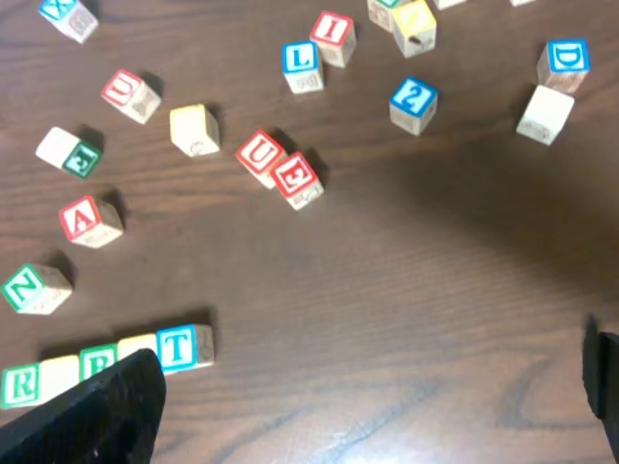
Tell me the width of the red-lettered cube located at (295, 175) in the real world. -> 2.9 cm
Tell me the distance between the camera and the pale yellow-faced cube located at (195, 129). -> 34.9 cm
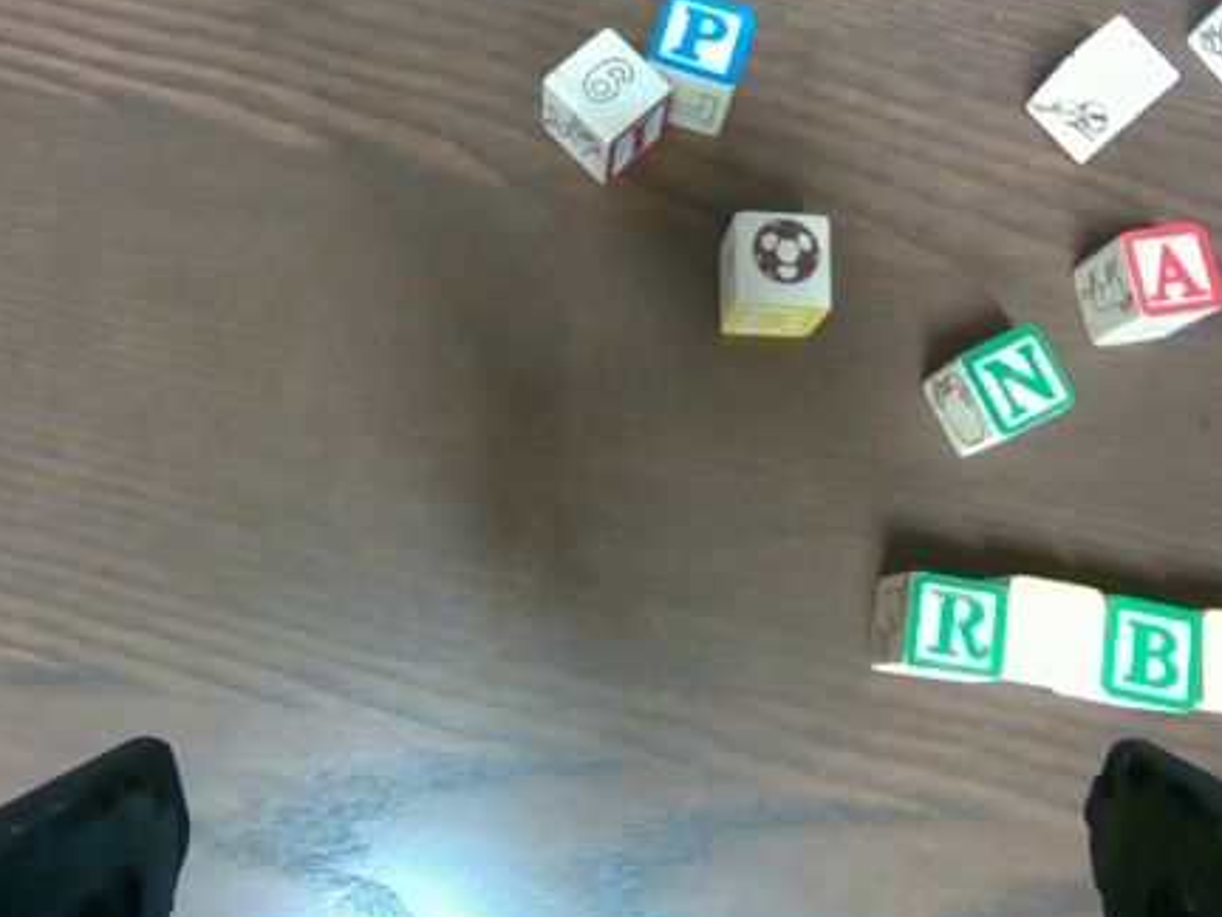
Tell me the width of the pale yellow-faced cube located at (776, 244) in the real world. -> 3.3 cm
Tell me the distance between the camera and the pale yellow-faced cube located at (776, 244). -> 28.3 cm
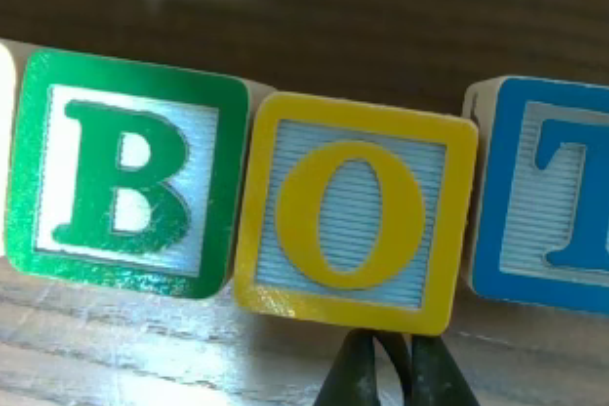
Tell me the width of the cube located at (354, 213) in the real world. -> 2.9 cm
Tell me the distance between the camera and the cube located at (354, 213). -> 8.4 cm
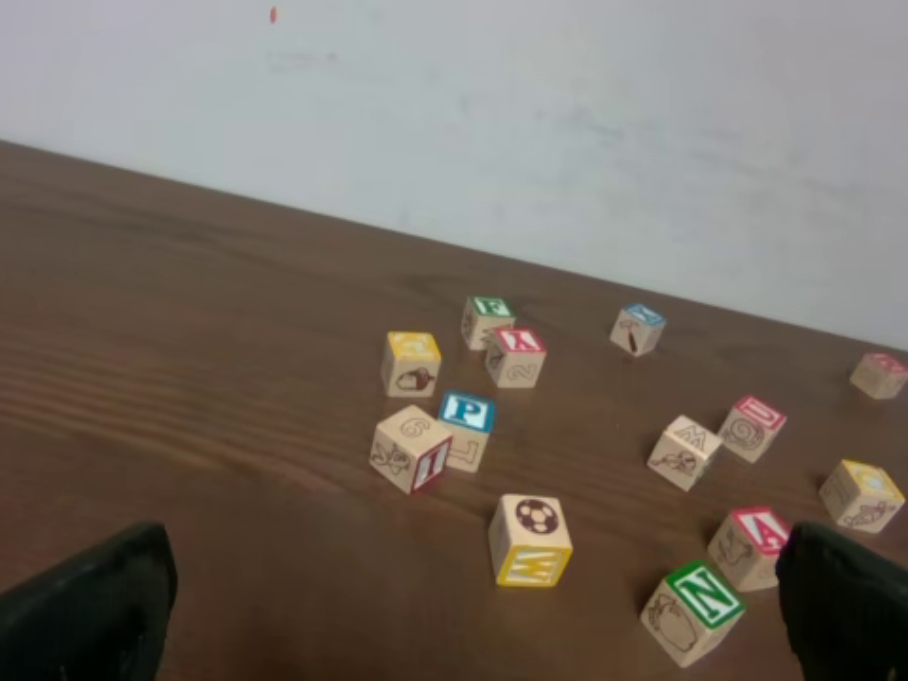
Tell me the width of the blue-lettered cube located at (470, 413) in the real world. -> 2.5 cm
Tell me the distance between the camera and the blue-lettered cube located at (470, 413). -> 34.4 cm
